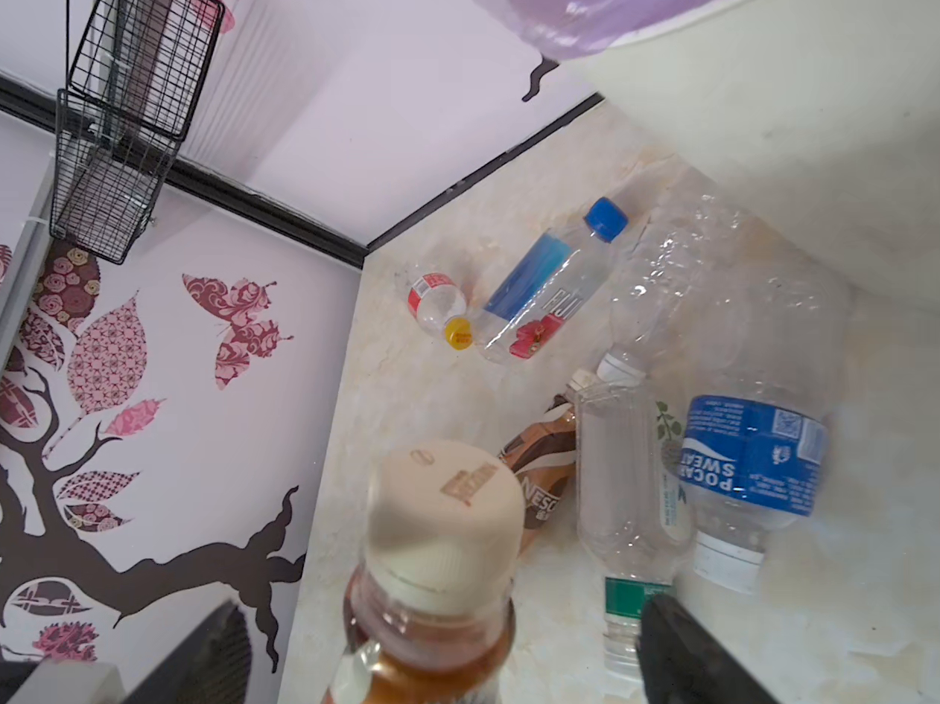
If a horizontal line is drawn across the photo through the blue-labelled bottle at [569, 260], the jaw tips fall below it.
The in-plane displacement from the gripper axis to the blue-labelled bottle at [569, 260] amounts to 103 mm to the right and 43 mm down.
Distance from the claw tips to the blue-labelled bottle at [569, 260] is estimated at 367 mm.
